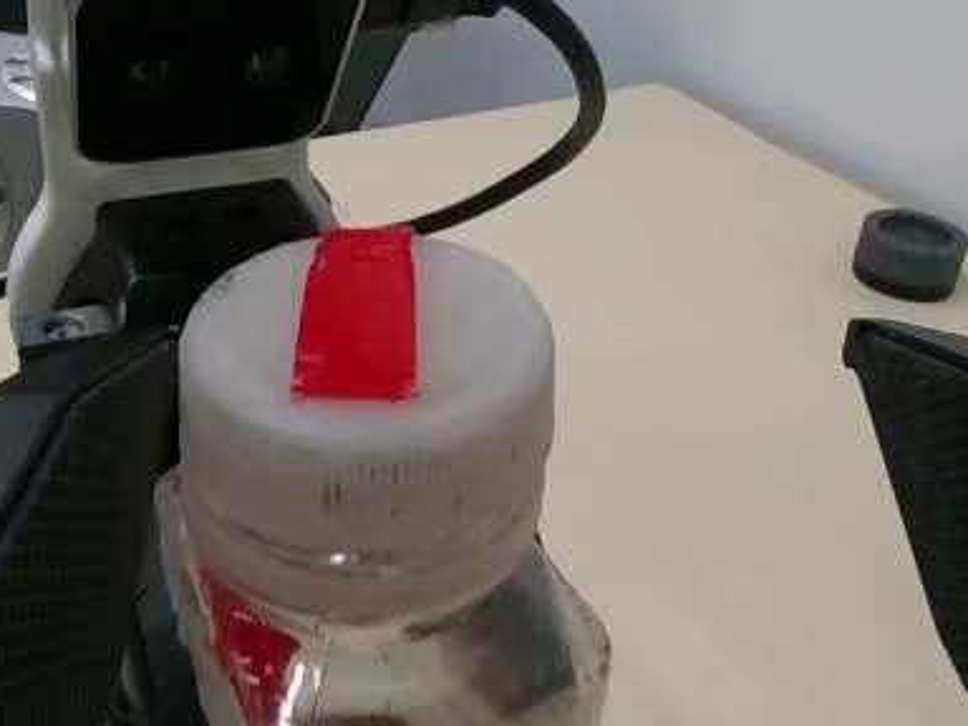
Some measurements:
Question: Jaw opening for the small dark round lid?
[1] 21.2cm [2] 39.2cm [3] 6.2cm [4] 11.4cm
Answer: [3] 6.2cm

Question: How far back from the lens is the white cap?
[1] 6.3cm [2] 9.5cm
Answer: [2] 9.5cm

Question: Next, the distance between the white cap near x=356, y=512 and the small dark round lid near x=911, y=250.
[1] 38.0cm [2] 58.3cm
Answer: [2] 58.3cm

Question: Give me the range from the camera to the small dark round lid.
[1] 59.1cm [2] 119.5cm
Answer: [1] 59.1cm

